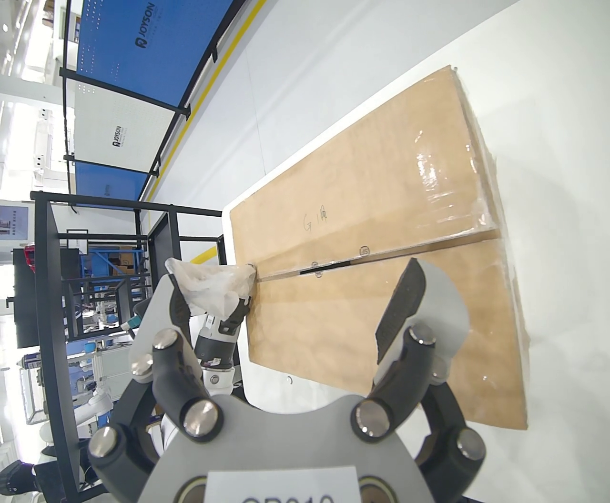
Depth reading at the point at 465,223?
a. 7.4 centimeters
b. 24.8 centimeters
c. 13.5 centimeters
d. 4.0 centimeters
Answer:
c
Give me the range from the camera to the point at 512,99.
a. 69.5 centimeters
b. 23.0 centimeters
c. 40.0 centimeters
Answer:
b
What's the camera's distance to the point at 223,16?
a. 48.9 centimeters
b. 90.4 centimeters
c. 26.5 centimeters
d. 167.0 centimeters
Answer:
d
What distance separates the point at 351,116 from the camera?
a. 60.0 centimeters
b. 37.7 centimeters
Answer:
b
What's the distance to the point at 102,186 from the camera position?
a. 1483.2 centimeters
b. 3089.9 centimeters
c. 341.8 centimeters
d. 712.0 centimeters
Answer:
c
